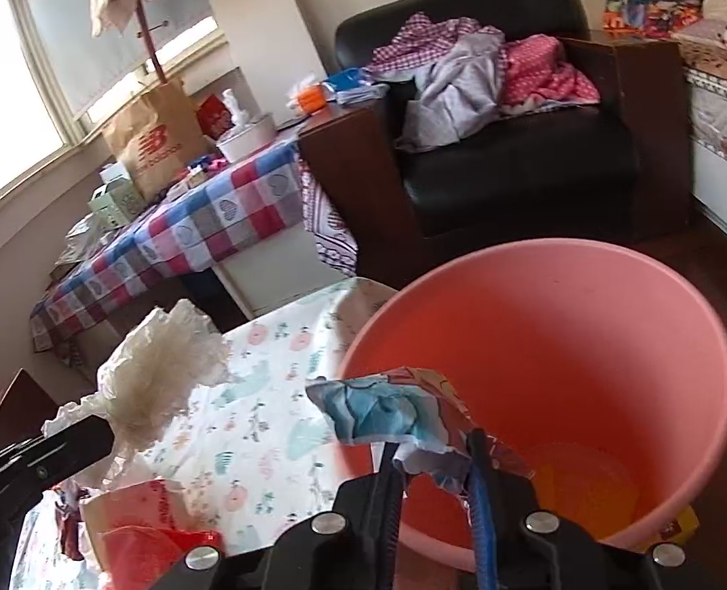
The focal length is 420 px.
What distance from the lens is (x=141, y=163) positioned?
1.284 meters

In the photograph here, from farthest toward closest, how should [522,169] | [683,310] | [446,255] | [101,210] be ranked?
1. [101,210]
2. [446,255]
3. [522,169]
4. [683,310]

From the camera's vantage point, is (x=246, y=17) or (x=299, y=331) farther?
(x=246, y=17)

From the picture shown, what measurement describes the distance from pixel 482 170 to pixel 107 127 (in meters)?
1.325

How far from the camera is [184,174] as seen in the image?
4.098 feet

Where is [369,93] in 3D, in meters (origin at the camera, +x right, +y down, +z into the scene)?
(-0.001, -0.495, 0.941)

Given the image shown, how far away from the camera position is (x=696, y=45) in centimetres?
68.8

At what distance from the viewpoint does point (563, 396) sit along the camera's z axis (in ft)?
1.042

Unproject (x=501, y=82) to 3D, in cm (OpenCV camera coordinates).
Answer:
(31.9, -54.0, 90.4)

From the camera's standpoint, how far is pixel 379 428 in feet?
0.327

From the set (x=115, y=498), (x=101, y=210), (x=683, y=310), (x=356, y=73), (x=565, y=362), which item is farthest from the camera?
(x=101, y=210)

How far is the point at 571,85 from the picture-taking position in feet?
2.954

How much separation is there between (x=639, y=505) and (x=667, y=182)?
88.9 cm

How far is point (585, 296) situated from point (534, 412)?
124mm

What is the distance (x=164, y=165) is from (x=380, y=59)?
793 millimetres

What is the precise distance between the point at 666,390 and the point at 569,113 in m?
0.900

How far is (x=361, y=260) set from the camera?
1029mm

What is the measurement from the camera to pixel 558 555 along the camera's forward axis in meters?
0.058

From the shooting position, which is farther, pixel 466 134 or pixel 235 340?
pixel 466 134

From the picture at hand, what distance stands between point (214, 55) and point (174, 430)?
5.124 feet

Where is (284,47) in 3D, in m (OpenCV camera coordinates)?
(-0.316, -0.883, 1.290)

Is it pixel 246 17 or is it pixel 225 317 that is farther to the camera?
pixel 225 317

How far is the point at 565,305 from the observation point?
28.1cm
